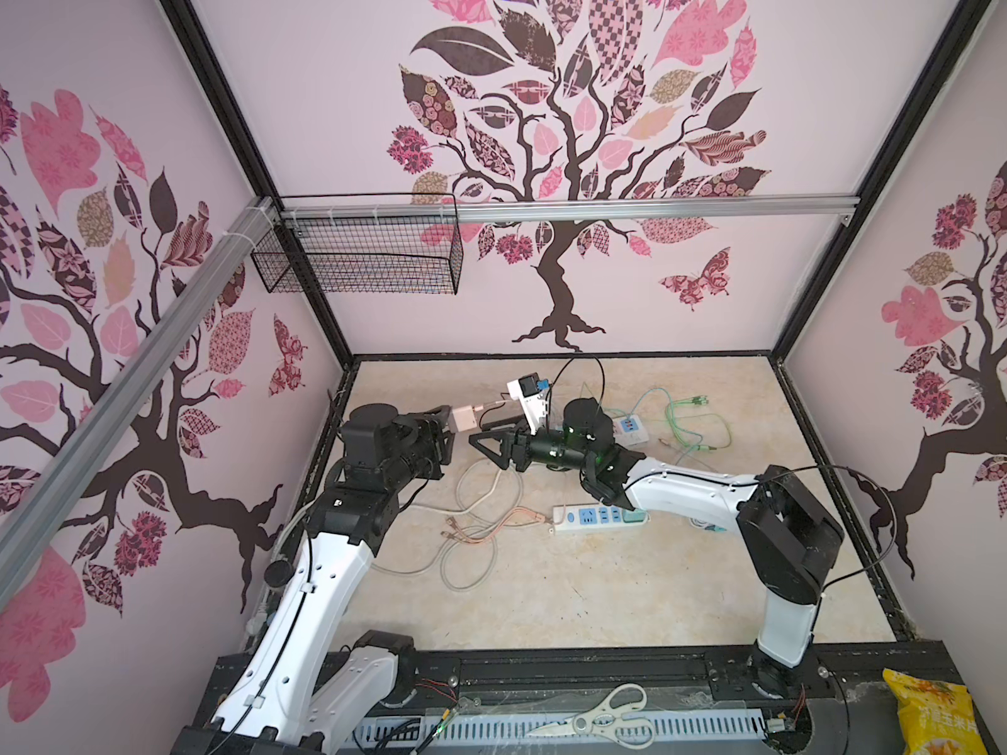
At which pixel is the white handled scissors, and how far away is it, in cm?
(615, 715), 71.9 cm
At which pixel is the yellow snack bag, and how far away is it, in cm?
(934, 717), 67.9 cm
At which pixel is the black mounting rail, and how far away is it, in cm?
(705, 679), 76.0 cm
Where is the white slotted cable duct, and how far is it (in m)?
(476, 732), 0.712 m
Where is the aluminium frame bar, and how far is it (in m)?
(245, 233), 0.811 m
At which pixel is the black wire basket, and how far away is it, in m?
(403, 243), 0.968 m
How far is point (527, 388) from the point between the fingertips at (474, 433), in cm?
12.6
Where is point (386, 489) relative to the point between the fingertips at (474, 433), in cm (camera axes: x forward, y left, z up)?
-20.7, 7.5, -5.1
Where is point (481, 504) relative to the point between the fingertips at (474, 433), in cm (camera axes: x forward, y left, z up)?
19.5, 1.7, -16.4
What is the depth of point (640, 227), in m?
1.010
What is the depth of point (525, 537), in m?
0.920
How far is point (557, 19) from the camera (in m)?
0.720
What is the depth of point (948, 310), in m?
0.764
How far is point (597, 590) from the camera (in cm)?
85.6
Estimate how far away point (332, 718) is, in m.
0.494
